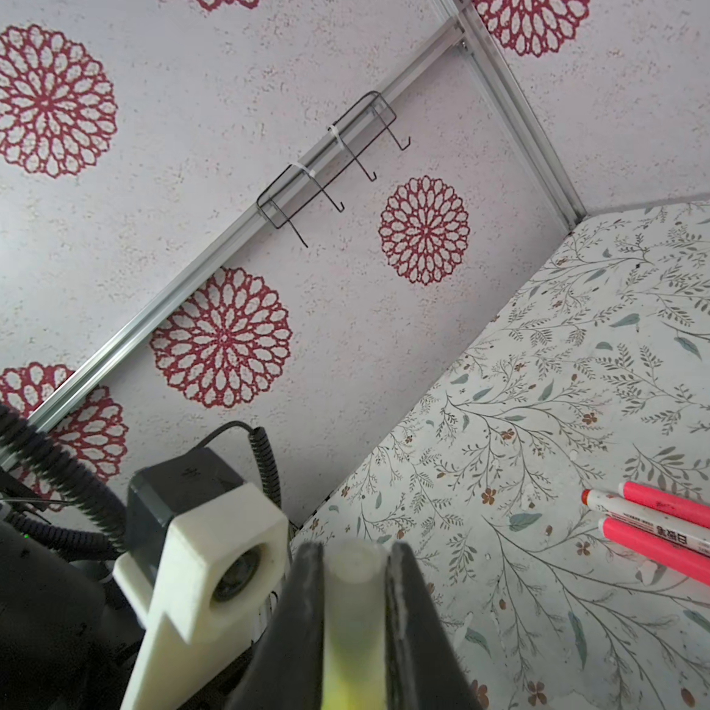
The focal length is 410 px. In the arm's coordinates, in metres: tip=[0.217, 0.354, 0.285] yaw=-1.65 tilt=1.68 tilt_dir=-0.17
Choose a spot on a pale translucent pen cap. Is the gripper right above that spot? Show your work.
Pale translucent pen cap: at (356, 612)
Where the gripper would land: (352, 567)
Error right in the picture ≈ 0.000 m
Error up in the picture ≈ -0.009 m
Picture right, in the arm's axes = (cos(yaw), sin(yaw)) = (cos(-1.65), sin(-1.65)) = (-0.079, -0.997)
Picture up, in the arm's axes = (-sin(yaw), cos(yaw)) = (0.997, -0.079)
Move = error right · picture right + error up · picture up = 0.000 · (-0.079, -0.997) + (-0.009) · (0.997, -0.079) = (-0.009, 0.001) m
Goal = tip + move = (0.217, 0.354) + (-0.009, 0.001) = (0.208, 0.355) m
Distance to move = √((-0.009)² + 0.001²) = 0.009 m
Lined up (within 0.02 m)? 0.009 < 0.02, so yes
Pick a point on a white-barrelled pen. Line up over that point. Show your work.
White-barrelled pen: at (682, 537)
Where the gripper would land: (352, 567)
Error right in the picture ≈ 0.085 m
Error up in the picture ≈ 0.147 m
Picture right, in the arm's axes = (cos(yaw), sin(yaw)) = (cos(-1.65), sin(-1.65)) = (-0.079, -0.997)
Picture up, in the arm's axes = (-sin(yaw), cos(yaw)) = (0.997, -0.079)
Move = error right · picture right + error up · picture up = 0.085 · (-0.079, -0.997) + 0.147 · (0.997, -0.079) = (0.140, -0.096) m
Goal = tip + move = (0.217, 0.354) + (0.140, -0.096) = (0.357, 0.258) m
Distance to move = √(0.140² + (-0.096)²) = 0.170 m
Lined up before the move (within 0.02 m)? 0.170 ≥ 0.02, so no
